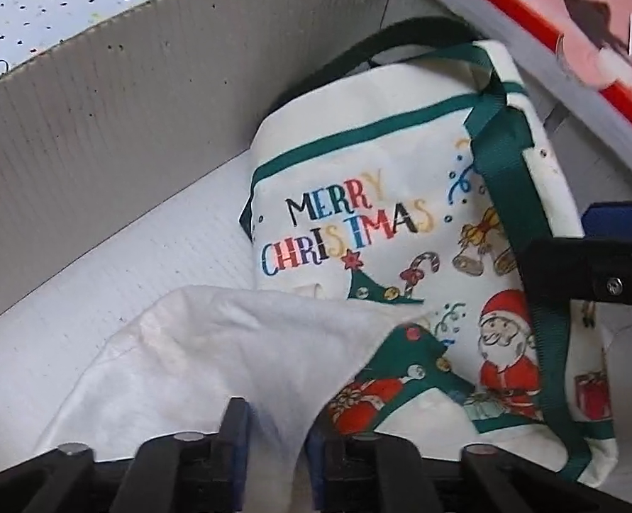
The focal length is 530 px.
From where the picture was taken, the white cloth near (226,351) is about 16.9 centimetres away.
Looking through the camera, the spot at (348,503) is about 9.5 centimetres away.
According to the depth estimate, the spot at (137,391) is 17.1 centimetres from the camera.
